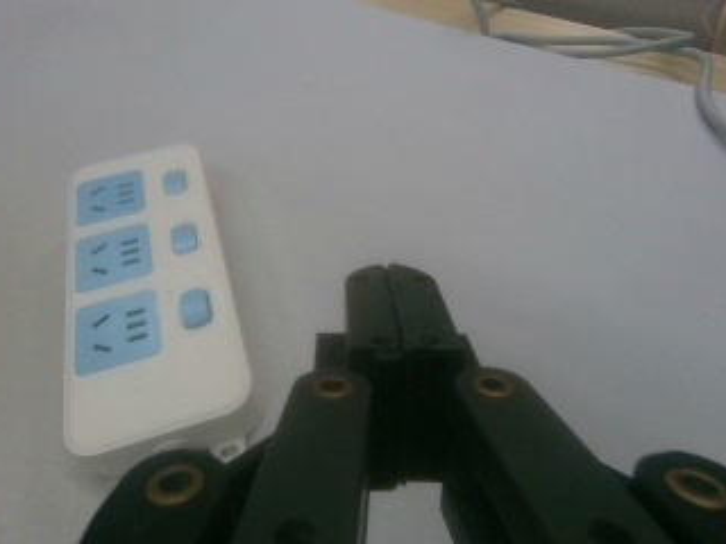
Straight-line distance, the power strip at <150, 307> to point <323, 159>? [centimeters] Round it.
15
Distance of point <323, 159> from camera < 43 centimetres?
yes
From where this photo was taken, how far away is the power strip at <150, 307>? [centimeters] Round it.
21
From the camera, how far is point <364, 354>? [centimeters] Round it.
8
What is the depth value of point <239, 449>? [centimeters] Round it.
20
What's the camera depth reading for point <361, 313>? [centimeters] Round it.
9
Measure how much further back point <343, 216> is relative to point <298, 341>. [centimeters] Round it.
5
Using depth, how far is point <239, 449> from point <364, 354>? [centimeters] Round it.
14
